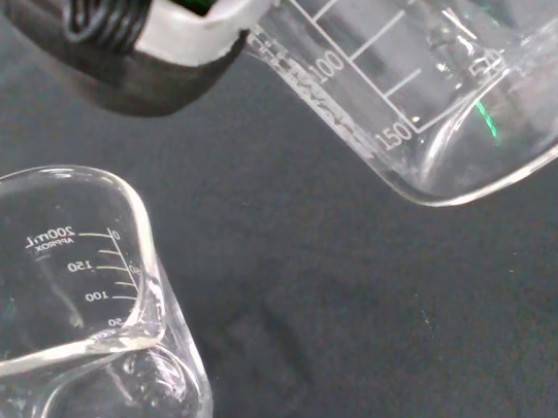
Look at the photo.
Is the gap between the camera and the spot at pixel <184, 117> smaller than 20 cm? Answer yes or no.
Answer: no
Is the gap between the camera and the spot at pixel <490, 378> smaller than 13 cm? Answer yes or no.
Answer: no
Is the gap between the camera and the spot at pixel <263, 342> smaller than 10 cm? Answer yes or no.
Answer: no
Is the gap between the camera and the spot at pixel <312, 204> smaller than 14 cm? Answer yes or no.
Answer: no
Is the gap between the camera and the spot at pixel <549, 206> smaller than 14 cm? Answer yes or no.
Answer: no
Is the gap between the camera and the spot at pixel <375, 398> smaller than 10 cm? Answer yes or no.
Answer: no
